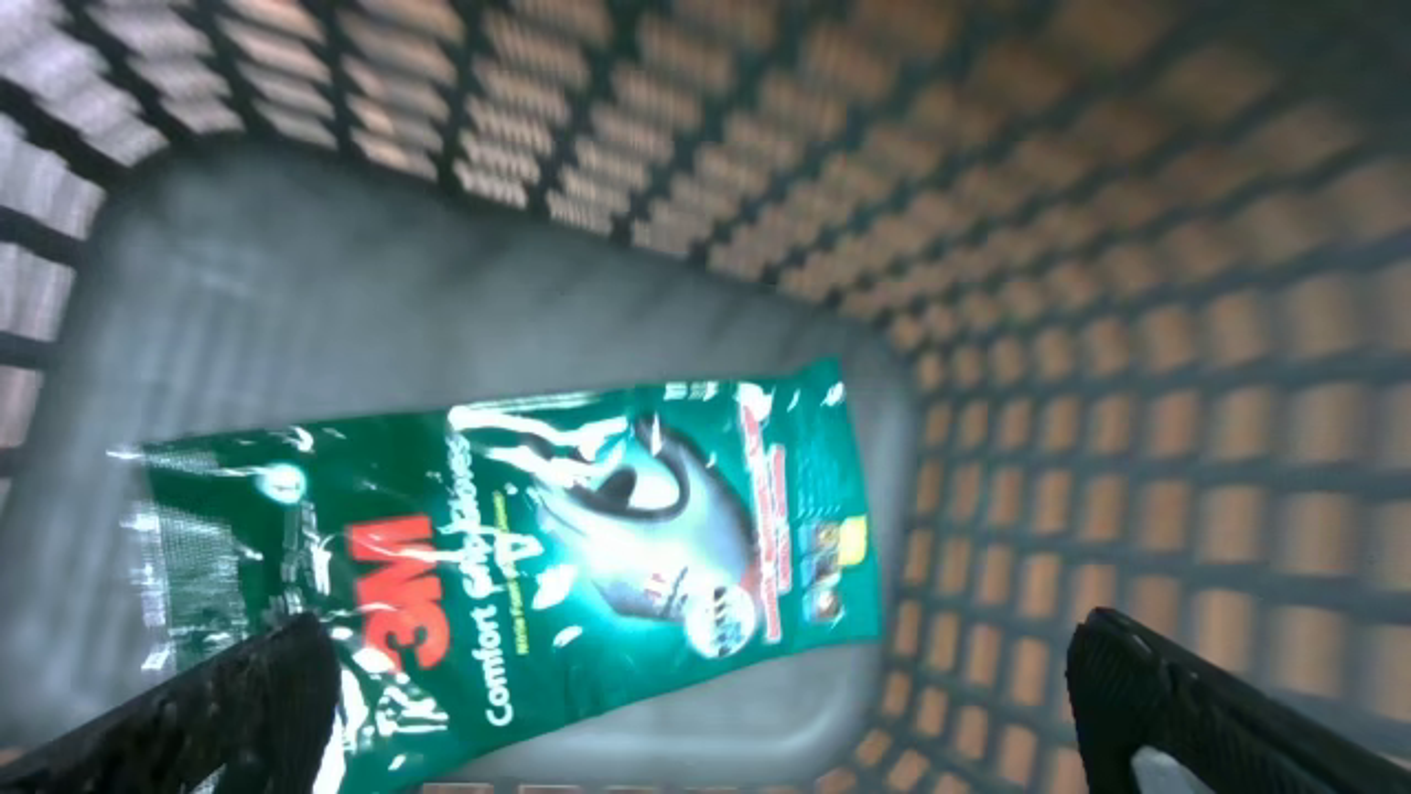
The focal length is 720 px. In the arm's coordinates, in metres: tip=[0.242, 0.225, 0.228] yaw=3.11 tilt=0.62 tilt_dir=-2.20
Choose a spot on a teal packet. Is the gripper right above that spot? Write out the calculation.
Teal packet: at (556, 552)
Going straight down, the gripper lands at: (509, 502)
Gap right in the picture ≈ 0.019 m
Gap up in the picture ≈ -0.020 m
Picture right, in the arm's axes = (cos(yaw), sin(yaw)) = (cos(3.11), sin(3.11)) = (-1.000, 0.032)
Picture up, in the arm's axes = (-sin(yaw), cos(yaw)) = (-0.032, -1.000)
Move = gap right × picture right + gap up × picture up = 0.019 × (-1.000, 0.032) + (-0.020) × (-0.032, -1.000) = (-0.018, 0.021) m
New position = tip + move = (0.242, 0.225) + (-0.018, 0.021) = (0.224, 0.246) m
Length of the move = √((-0.018)² + 0.021²) = 0.028 m
Lined up (within 0.02 m)? 0.028 ≥ 0.02, so no
